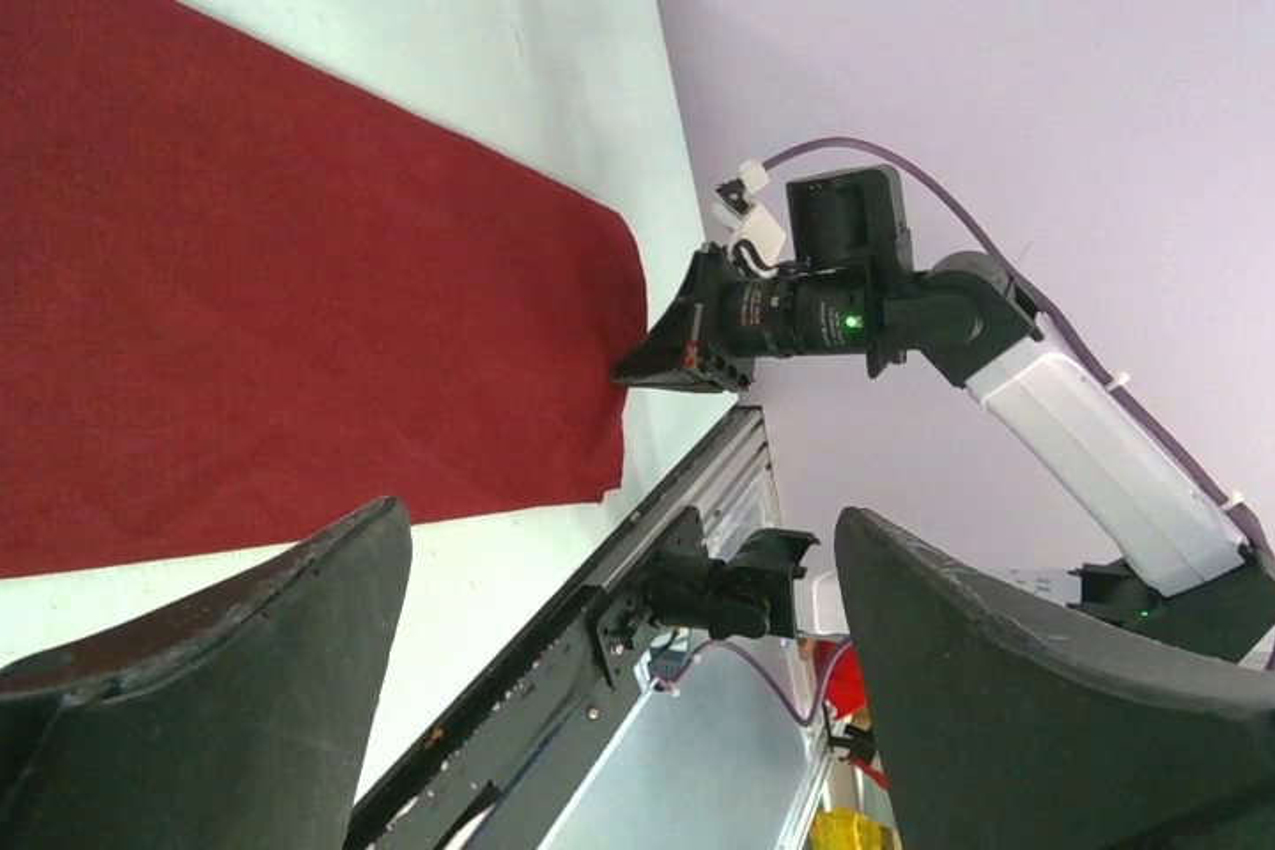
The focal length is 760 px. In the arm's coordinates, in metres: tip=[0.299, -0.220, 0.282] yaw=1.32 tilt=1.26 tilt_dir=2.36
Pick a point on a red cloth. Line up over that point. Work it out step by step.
Red cloth: at (250, 310)
Where the gripper would land: (35, 509)
Offset right in the picture ≈ 0.085 m
Offset up in the picture ≈ 0.096 m
Picture right, in the arm's axes = (cos(yaw), sin(yaw)) = (cos(1.32), sin(1.32)) = (0.248, 0.969)
Picture up, in the arm's axes = (-sin(yaw), cos(yaw)) = (-0.969, 0.248)
Move = offset right × picture right + offset up × picture up = 0.085 × (0.248, 0.969) + 0.096 × (-0.969, 0.248) = (-0.072, 0.106) m
Target = tip + move = (0.299, -0.220) + (-0.072, 0.106) = (0.227, -0.114) m
Distance to move = √((-0.072)² + 0.106²) = 0.128 m
Already lined up (within 0.02 m)? 0.128 ≥ 0.02, so no
